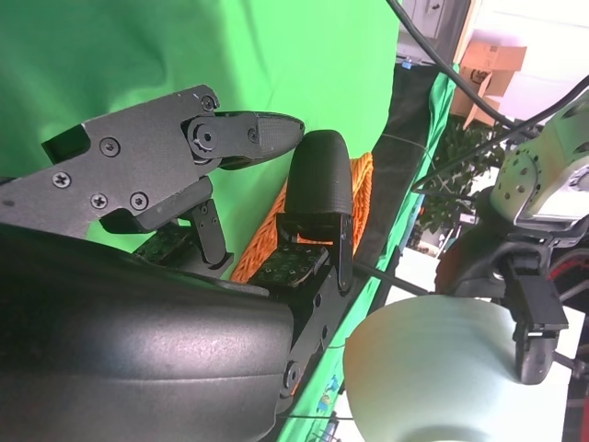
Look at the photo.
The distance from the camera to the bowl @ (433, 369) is 0.277 m.
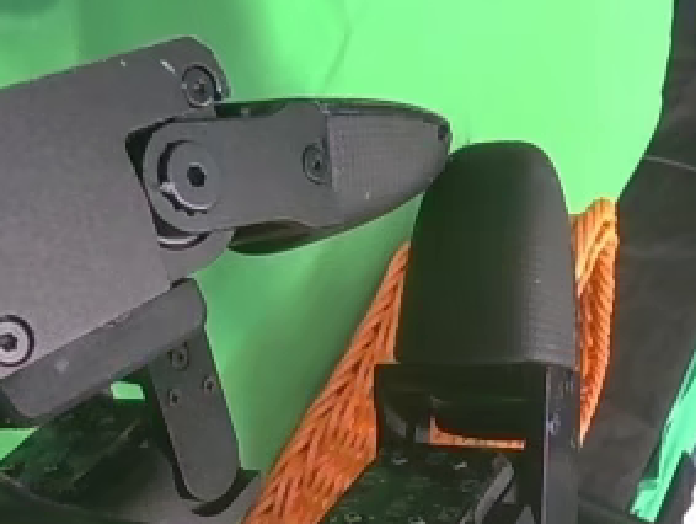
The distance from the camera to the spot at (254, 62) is 0.295 m.
